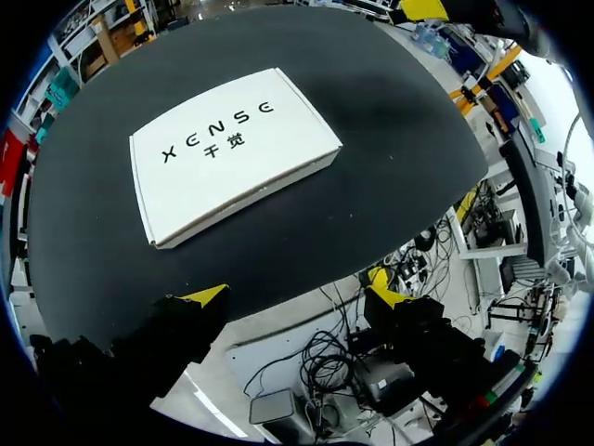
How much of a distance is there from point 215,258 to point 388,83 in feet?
1.264

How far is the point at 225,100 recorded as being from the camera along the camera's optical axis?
170 millimetres

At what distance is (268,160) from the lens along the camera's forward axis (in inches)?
6.35

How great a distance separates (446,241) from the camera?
1085 mm

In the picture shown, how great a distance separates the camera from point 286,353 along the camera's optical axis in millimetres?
743

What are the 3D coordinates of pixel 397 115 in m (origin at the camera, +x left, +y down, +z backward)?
(-0.155, -0.160, -0.248)

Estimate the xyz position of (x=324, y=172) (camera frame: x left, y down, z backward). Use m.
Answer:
(-0.028, -0.050, -0.209)

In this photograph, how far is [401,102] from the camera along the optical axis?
0.258 m

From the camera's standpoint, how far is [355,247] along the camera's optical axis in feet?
0.649

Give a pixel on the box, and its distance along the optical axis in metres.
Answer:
[227, 149], 0.159 metres

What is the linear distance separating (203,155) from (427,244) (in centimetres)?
126.3

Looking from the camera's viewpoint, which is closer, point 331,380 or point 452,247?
point 331,380

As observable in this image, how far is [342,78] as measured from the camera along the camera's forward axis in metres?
0.249

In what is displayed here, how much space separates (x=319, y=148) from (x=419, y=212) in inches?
6.13

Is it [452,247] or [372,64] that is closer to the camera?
[372,64]

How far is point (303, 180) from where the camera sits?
0.668 feet

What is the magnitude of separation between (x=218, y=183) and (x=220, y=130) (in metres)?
0.055

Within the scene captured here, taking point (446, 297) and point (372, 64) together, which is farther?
point (446, 297)
